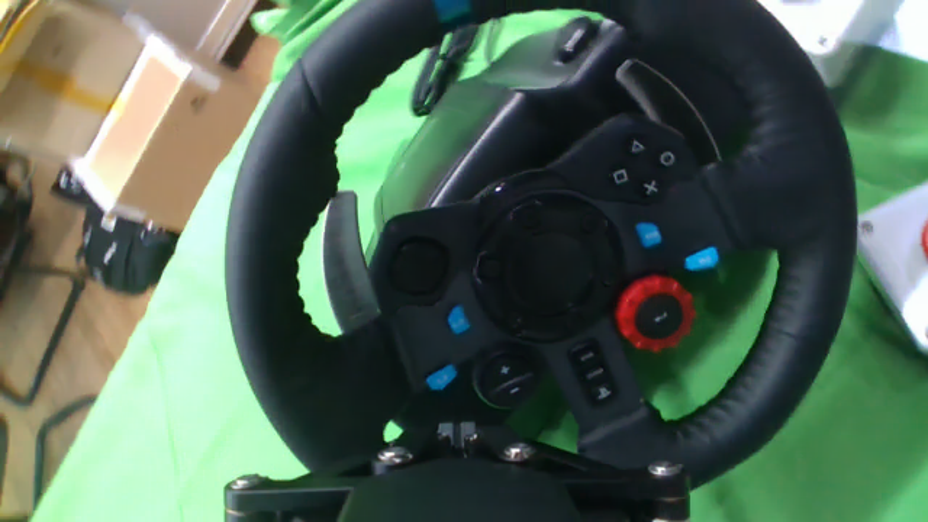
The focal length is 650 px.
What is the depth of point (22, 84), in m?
1.607
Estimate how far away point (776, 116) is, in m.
0.271
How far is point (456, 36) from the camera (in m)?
0.553
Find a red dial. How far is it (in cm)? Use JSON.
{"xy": [656, 312], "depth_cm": 30.4}
